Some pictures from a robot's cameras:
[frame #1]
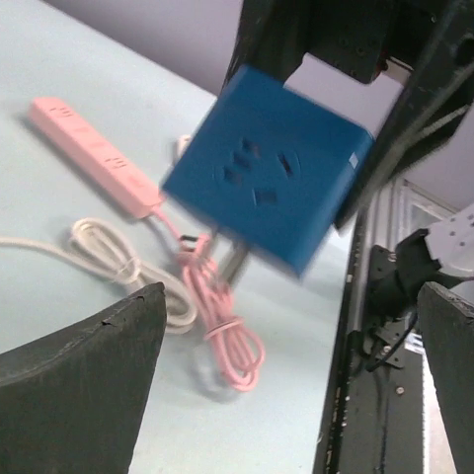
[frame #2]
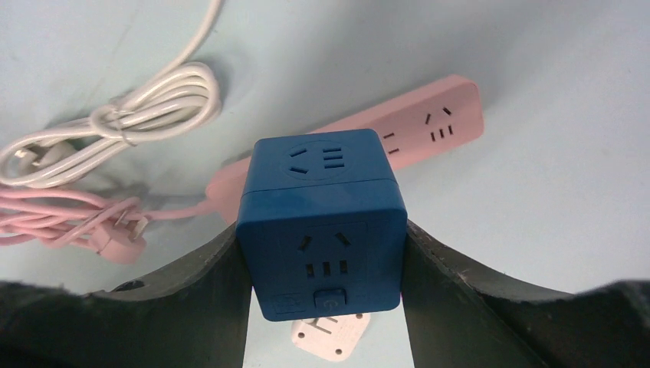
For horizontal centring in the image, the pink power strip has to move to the left.
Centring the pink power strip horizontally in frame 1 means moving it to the right.
